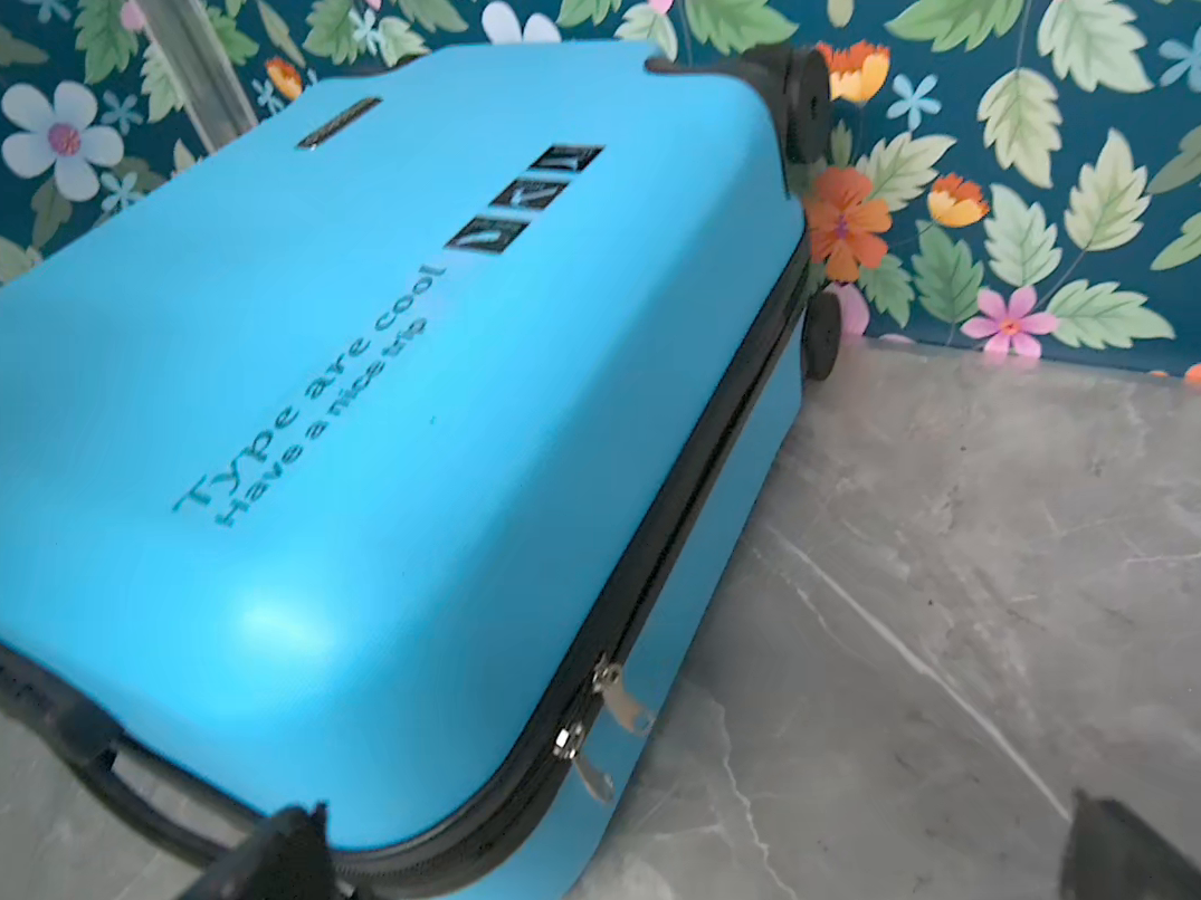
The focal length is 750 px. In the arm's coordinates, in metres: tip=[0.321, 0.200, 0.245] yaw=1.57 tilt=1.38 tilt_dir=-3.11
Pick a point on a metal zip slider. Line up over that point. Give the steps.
Metal zip slider: pixel (628, 709)
Going straight down, the gripper lands: below the picture
Error right in the picture ≈ -0.049 m
Error up in the picture ≈ 0.121 m
Picture right, in the arm's axes = (cos(yaw), sin(yaw)) = (cos(1.57), sin(1.57)) = (0.001, 1.000)
Picture up, in the arm's axes = (-sin(yaw), cos(yaw)) = (-1.000, 0.001)
Move = error right × picture right + error up × picture up = -0.049 × (0.001, 1.000) + 0.121 × (-1.000, 0.001) = (-0.121, -0.049) m
Target = tip + move = (0.321, 0.200) + (-0.121, -0.049) = (0.200, 0.151) m
Distance to move = √((-0.121)² + (-0.049)²) = 0.131 m
Lined up before the move (within 0.02 m)? 0.131 ≥ 0.02, so no
